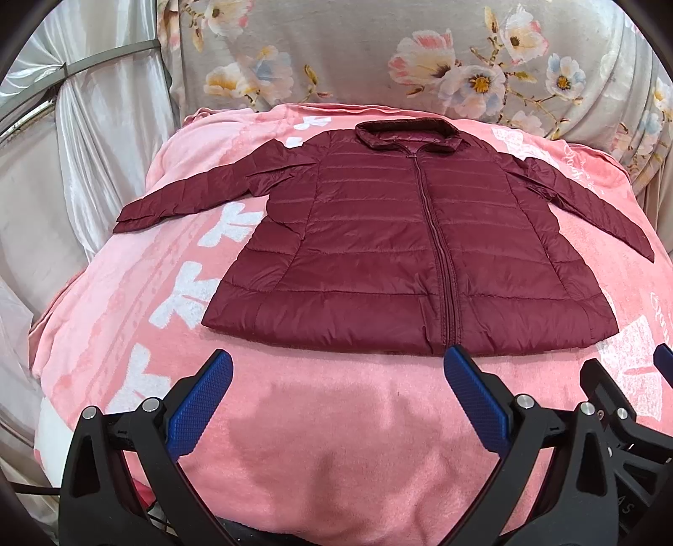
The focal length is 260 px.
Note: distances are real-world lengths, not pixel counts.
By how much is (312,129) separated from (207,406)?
69.4cm

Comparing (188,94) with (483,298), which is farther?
(188,94)

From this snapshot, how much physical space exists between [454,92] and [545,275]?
1.945ft

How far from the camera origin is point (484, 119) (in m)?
0.606

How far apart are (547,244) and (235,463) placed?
463 millimetres

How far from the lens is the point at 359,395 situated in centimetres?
21.3

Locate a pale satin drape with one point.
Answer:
[84,139]

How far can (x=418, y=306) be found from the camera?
0.233 metres

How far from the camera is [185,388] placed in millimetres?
75

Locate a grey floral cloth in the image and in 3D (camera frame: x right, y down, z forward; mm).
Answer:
[379, 55], at (109, -558, 479)

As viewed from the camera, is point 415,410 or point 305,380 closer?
point 415,410

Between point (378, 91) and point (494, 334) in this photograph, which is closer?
point (494, 334)

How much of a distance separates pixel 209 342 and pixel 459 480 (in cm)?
28.7

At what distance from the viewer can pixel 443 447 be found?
0.172 m

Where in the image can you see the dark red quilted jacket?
(400, 252)

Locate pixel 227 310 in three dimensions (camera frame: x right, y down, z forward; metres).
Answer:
(-0.115, 0.039, 0.254)

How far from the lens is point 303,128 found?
62.4 cm

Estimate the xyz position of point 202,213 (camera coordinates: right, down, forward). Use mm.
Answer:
(-253, -113, 432)

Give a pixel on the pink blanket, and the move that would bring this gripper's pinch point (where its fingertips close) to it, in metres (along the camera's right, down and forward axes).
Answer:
(328, 441), offset (-0.006, 0.109, 0.057)

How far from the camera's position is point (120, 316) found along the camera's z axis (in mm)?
286

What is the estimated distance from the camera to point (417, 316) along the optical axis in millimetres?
226
